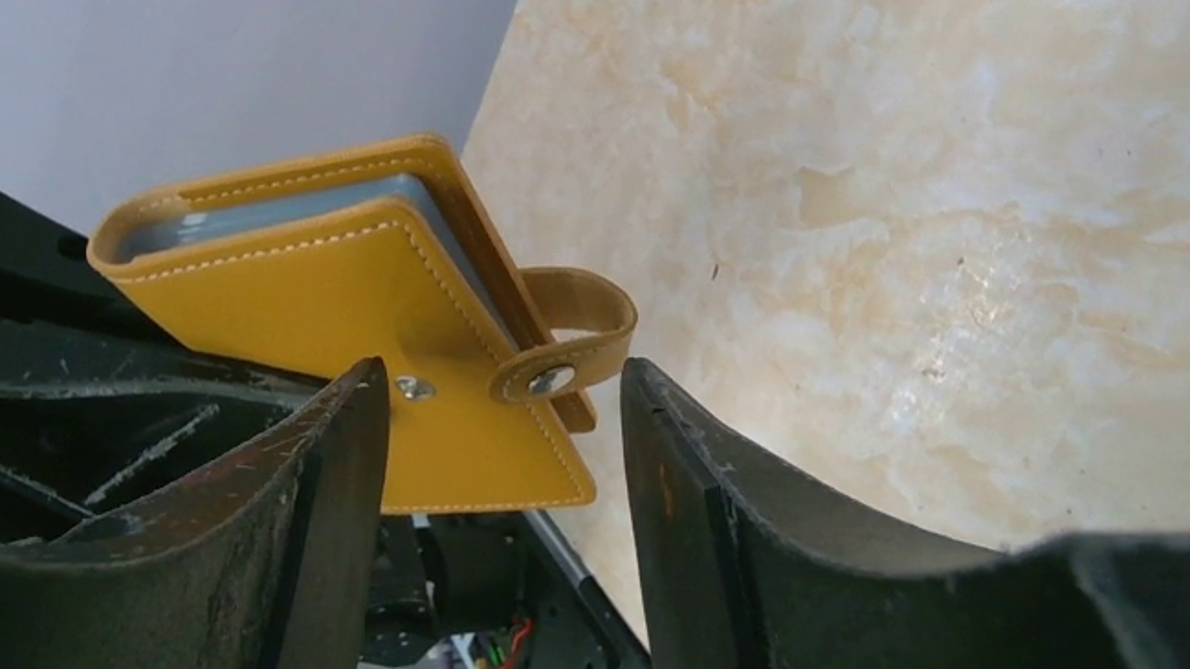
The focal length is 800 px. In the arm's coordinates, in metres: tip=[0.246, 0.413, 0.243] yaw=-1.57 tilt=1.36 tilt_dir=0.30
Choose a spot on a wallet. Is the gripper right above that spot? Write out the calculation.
Wallet: pixel (312, 263)
Where the gripper would land: (513, 374)
Gap right in the picture ≈ -0.005 m
Gap up in the picture ≈ 0.015 m
Picture right, in the arm's axes = (cos(yaw), sin(yaw)) = (cos(-1.57), sin(-1.57)) = (0.001, -1.000)
Picture up, in the arm's axes = (-sin(yaw), cos(yaw)) = (1.000, 0.001)
Move = gap right × picture right + gap up × picture up = -0.005 × (0.001, -1.000) + 0.015 × (1.000, 0.001) = (0.015, 0.005) m
New position = tip + move = (0.246, 0.413) + (0.015, 0.005) = (0.261, 0.418) m
Length of the move = √(0.015² + 0.005²) = 0.016 m
Lined up (within 0.02 m)? 0.016 < 0.02, so yes
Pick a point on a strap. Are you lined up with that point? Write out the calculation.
Strap: pixel (582, 303)
Where the gripper would land: (513, 374)
Gap right in the picture ≈ -0.001 m
Gap up in the picture ≈ 0.017 m
Picture right, in the arm's axes = (cos(yaw), sin(yaw)) = (cos(-1.57), sin(-1.57)) = (0.001, -1.000)
Picture up, in the arm's axes = (-sin(yaw), cos(yaw)) = (1.000, 0.001)
Move = gap right × picture right + gap up × picture up = -0.001 × (0.001, -1.000) + 0.017 × (1.000, 0.001) = (0.017, 0.001) m
New position = tip + move = (0.246, 0.413) + (0.017, 0.001) = (0.263, 0.414) m
Length of the move = √(0.017² + 0.001²) = 0.017 m
Lined up (within 0.02 m)? 0.017 < 0.02, so yes
